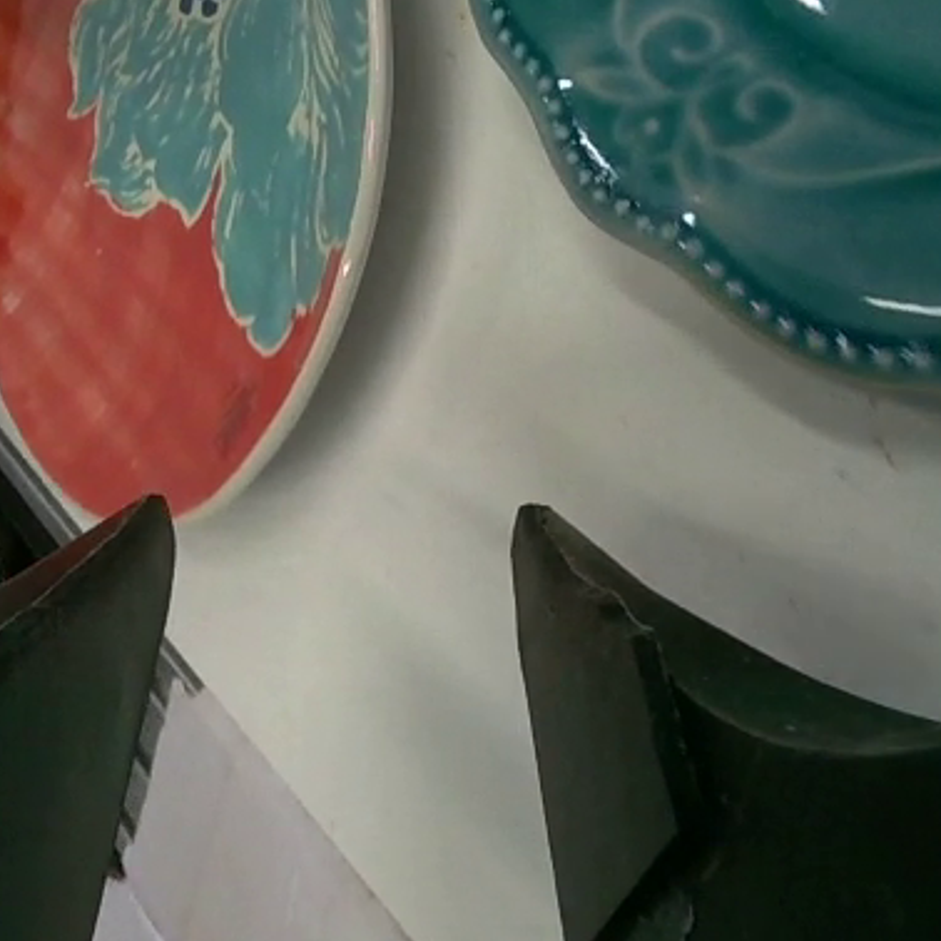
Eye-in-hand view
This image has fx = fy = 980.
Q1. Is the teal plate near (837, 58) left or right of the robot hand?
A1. Right.

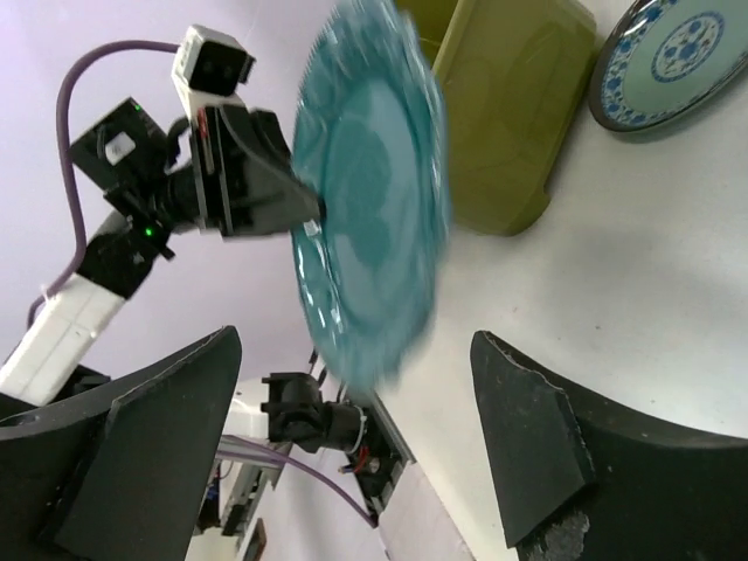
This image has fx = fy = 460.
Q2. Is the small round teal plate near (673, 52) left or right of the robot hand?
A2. Right.

